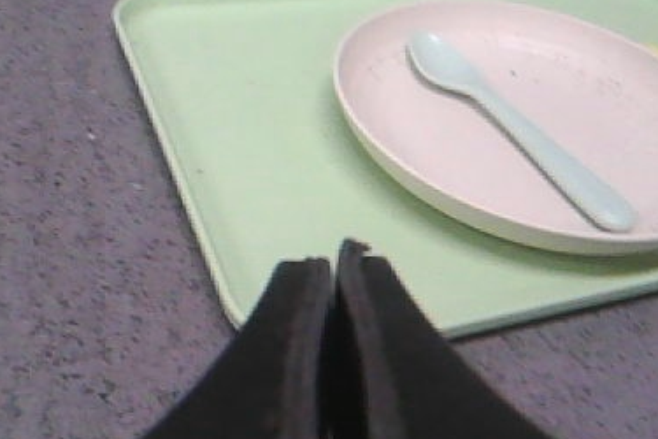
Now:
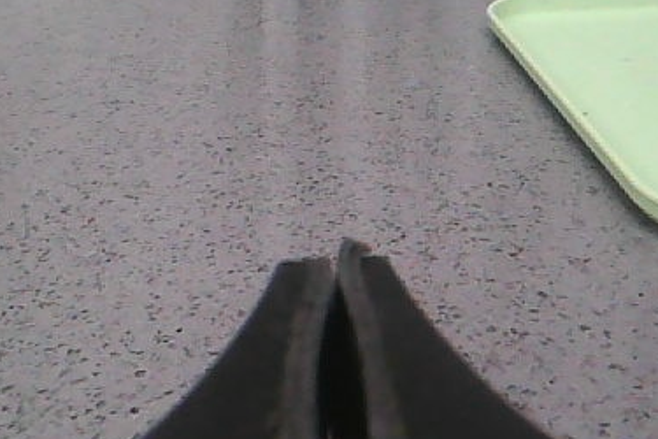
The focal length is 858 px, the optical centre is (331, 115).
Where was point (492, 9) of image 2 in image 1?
[118, 11]
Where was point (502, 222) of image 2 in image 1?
[98, 344]
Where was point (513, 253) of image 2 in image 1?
[103, 393]
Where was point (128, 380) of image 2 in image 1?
out of view
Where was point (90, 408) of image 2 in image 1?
out of view
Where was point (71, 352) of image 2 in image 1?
out of view
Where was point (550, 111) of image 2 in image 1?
[166, 164]
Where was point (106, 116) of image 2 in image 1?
out of view
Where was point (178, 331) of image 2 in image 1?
out of view
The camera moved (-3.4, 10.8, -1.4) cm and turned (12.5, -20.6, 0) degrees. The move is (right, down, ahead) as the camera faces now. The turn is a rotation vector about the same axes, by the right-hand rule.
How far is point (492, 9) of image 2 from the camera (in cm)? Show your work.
In image 1: (118, 11)
Lens distortion: small
Without the rotation = (118, 11) rotated by (-12.5, 20.6, 0) degrees = (432, 201)
Disparity in y = 201 - 9 = 192 px
Pixels from centre = 201 - 115 = 86 px
Depth = (focal length * move down - pixels from centre * move ahead) / disparity = (858 * 10.8 - 86 * (-1.4)) / 192 = (9266.4 - (-120.4)) / 192 = 9386.8 / 192 = 48.9 cm
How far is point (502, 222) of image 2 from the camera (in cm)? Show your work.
In image 1: (98, 344)
Lens distortion: small
Without the rotation = (98, 344) rotated by (-12.5, 20.6, 0) degrees = (407, 551)
Disparity in y = 551 - 222 = 329 px
Pixels from centre = 551 - 115 = 436 px
Depth = (focal length * move down - pixels from centre * move ahead) / disparity = (858 * 10.8 - 436 * (-1.4)) / 329 = (9266.4 - (-610.4)) / 329 = 9876.8 / 329 = 30.0 cm
